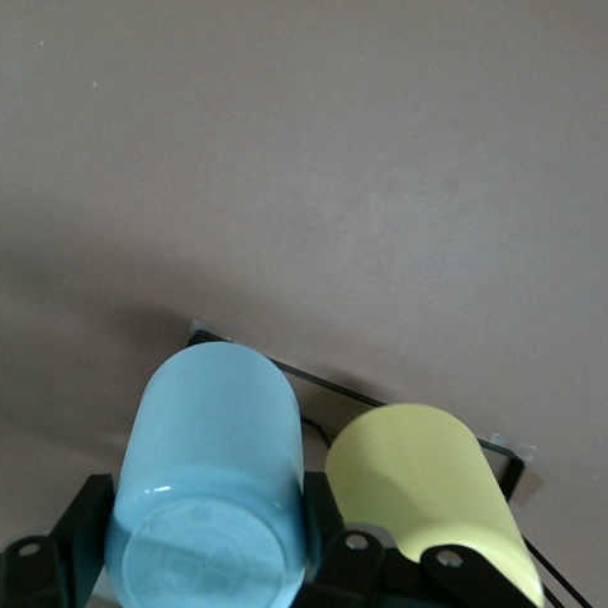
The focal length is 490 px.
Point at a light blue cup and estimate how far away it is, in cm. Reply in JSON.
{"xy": [205, 535], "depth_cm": 12.5}
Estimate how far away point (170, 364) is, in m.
0.20
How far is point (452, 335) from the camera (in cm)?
31.1
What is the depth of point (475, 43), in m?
0.28
